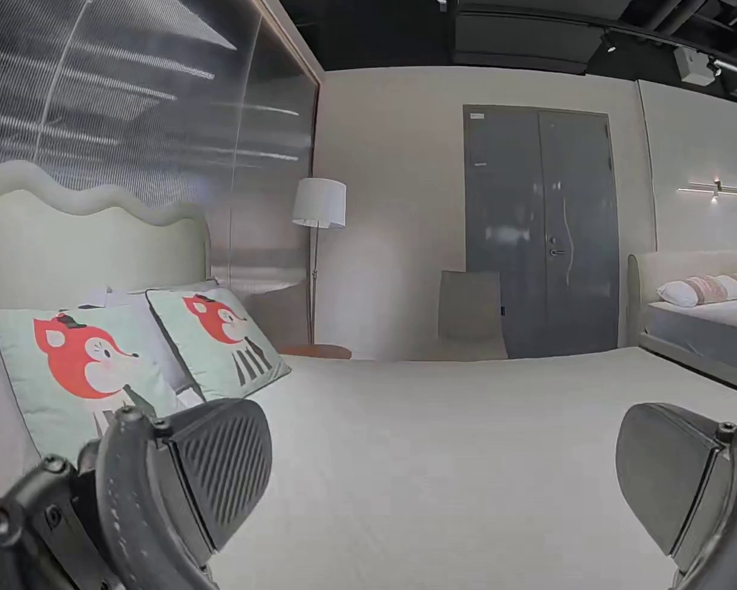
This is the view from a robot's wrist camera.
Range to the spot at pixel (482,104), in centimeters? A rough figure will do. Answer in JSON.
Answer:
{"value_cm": 262}
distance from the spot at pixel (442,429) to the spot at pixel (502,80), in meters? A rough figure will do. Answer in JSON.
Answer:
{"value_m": 3.08}
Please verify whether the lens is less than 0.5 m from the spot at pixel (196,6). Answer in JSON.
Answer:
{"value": false}
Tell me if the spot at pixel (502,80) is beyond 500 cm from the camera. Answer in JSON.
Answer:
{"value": false}
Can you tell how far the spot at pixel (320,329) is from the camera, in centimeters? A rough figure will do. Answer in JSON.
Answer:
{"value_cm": 301}
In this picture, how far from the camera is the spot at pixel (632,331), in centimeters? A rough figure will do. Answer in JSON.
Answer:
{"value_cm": 243}
